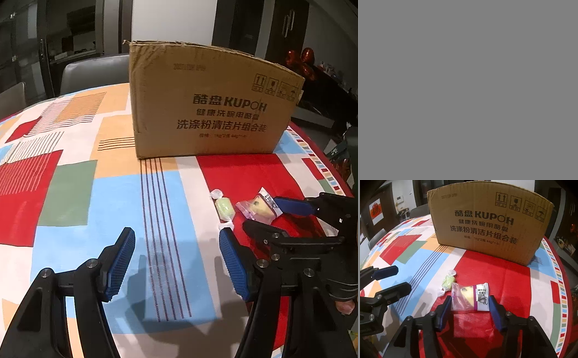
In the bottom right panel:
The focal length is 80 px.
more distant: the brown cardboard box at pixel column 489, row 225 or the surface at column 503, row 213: The brown cardboard box at pixel column 489, row 225.
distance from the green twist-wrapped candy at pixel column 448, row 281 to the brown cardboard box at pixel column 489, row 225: 5 in.
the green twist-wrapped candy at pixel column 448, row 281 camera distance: 5 in.
